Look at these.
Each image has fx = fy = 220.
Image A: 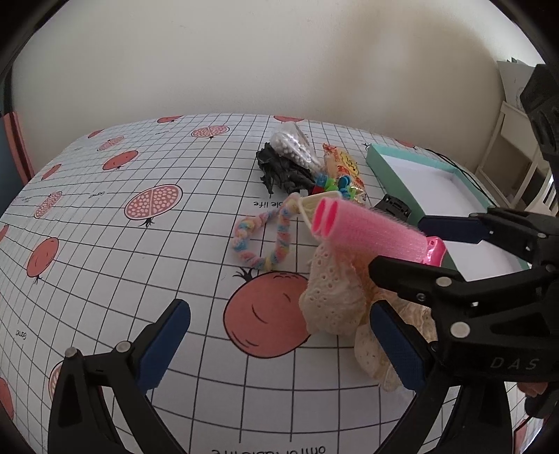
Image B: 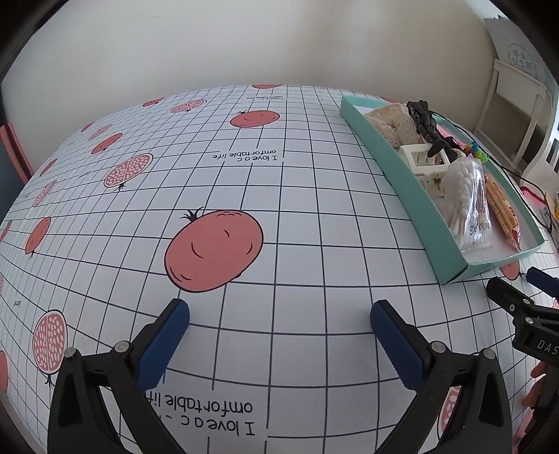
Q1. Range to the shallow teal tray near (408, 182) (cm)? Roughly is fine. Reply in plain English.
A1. It's roughly 15 centimeters from the lens.

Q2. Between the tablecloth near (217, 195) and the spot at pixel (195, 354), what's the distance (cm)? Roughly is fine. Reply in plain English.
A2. approx 12 centimeters

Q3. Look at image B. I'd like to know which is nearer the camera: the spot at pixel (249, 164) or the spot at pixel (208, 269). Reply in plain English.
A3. That's the spot at pixel (208, 269).

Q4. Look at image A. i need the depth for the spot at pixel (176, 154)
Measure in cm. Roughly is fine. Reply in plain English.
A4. It's 28 centimeters away.

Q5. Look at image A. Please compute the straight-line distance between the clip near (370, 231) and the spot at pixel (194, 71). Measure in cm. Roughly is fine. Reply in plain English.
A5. Roughly 57 centimeters.

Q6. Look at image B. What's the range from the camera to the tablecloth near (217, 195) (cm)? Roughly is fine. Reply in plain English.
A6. Looks like 17 centimeters.

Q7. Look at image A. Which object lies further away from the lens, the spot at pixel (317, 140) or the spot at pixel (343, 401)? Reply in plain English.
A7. The spot at pixel (317, 140) is the farther one.

